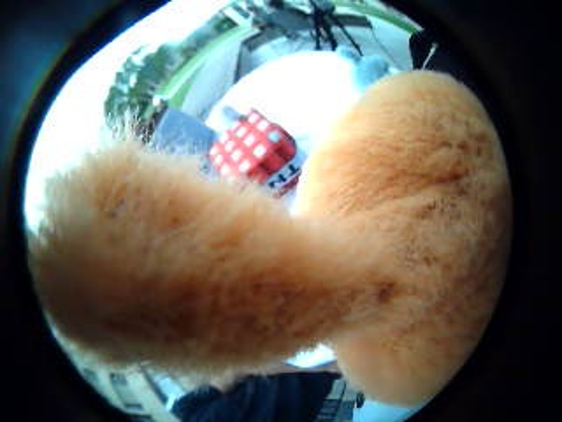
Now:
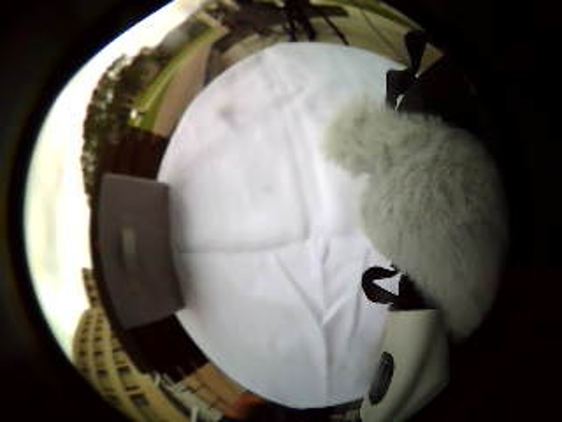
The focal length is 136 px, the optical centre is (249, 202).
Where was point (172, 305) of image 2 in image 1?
hidden
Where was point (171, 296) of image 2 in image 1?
hidden
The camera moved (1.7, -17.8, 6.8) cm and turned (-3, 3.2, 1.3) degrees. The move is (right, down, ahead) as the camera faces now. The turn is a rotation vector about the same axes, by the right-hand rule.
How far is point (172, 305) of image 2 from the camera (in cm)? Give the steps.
In image 1: hidden, so can't triangulate
Estimated depth ≈ 22.2 cm
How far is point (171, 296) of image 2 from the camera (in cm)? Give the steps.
In image 1: hidden, so can't triangulate
Estimated depth ≈ 22.7 cm
